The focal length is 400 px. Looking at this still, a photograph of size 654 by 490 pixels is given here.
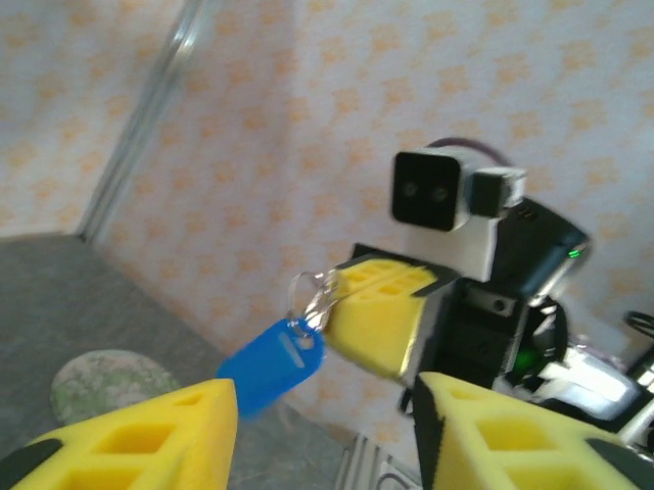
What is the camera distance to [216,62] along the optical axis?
2.592ft

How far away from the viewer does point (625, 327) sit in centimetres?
67.9

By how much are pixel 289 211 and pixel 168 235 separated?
28.2cm

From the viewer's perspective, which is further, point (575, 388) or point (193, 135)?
point (193, 135)

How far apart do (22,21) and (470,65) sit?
677mm

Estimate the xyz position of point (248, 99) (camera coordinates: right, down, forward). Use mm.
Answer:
(-144, -287, 786)

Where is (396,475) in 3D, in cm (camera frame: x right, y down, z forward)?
(14.4, 44.1, 76.6)

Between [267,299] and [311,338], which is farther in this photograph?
[267,299]

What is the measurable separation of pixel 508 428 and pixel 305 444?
0.70 metres

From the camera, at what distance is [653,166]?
638 millimetres

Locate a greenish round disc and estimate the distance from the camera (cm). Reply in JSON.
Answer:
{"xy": [107, 378], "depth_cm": 57.7}

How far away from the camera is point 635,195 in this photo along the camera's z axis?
64.9cm

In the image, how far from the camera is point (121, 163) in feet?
2.77

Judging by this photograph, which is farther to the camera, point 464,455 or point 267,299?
point 267,299

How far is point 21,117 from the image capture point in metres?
0.62

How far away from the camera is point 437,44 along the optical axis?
692 millimetres

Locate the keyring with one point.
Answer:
[271, 362]

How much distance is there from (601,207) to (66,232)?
3.351 feet

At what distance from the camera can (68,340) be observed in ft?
1.97
